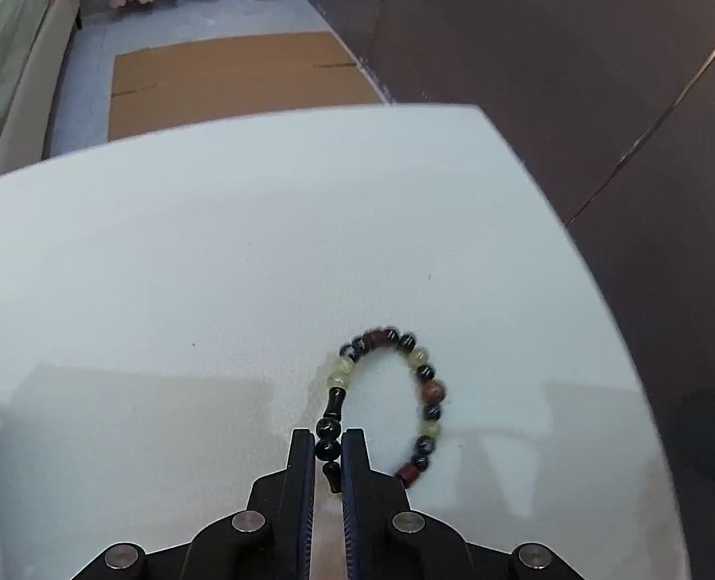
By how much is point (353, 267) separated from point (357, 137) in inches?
3.57

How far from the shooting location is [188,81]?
904 millimetres

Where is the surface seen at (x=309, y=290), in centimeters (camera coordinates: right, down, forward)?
(-2.0, 0.0, 17.3)

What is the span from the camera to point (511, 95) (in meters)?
0.637

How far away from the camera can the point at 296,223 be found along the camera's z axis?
0.618 feet

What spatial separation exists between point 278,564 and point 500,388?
0.438ft

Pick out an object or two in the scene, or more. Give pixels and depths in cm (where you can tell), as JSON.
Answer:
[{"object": "dark wall", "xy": [554, 5]}, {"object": "white tabletop", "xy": [187, 285], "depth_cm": 16.1}]

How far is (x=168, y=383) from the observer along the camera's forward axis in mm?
140

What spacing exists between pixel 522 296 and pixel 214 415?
154mm

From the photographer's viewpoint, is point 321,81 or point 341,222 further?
point 321,81

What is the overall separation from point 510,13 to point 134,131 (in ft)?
2.640

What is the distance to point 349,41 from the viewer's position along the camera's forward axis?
1096 mm

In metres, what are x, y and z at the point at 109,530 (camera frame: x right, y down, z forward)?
(-0.088, 0.084, 0.107)

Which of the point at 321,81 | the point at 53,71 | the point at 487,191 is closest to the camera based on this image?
the point at 487,191

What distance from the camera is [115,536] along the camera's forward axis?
107 mm

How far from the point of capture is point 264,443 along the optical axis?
13.9cm

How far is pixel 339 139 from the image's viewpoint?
223 mm

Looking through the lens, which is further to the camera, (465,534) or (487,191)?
(487,191)
